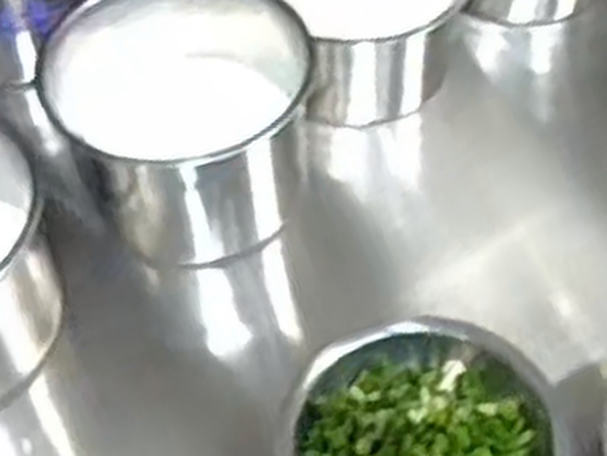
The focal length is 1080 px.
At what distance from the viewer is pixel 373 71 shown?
2.368ft

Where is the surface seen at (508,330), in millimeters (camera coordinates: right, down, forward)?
(225, 113, 1173)

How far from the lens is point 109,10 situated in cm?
62.3

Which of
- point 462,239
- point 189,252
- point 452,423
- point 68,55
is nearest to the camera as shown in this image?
point 452,423

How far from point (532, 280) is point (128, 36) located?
2.145 ft

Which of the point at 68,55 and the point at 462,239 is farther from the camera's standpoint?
the point at 462,239

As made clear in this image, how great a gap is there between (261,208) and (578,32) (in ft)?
1.046

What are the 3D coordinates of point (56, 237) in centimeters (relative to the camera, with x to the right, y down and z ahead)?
(-15.9, 0.6, 71.5)

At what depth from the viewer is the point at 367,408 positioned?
557 millimetres

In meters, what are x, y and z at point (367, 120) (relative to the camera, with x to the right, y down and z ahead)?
(0.045, -0.075, 0.754)

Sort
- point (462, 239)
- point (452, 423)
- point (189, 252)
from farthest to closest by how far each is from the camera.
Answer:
1. point (462, 239)
2. point (189, 252)
3. point (452, 423)

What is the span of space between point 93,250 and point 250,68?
16.3cm

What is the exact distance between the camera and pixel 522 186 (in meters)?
1.136

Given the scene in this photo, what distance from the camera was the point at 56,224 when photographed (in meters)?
0.702

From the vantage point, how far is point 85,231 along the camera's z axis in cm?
69.5

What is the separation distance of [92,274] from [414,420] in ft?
0.899

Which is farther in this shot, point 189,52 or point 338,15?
point 338,15

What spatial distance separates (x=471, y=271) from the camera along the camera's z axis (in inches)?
45.15

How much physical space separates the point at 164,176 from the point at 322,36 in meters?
0.144

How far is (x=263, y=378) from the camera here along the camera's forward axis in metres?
0.766

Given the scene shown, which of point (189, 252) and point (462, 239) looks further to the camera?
point (462, 239)

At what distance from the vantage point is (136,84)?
0.624m

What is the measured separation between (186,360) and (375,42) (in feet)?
0.821
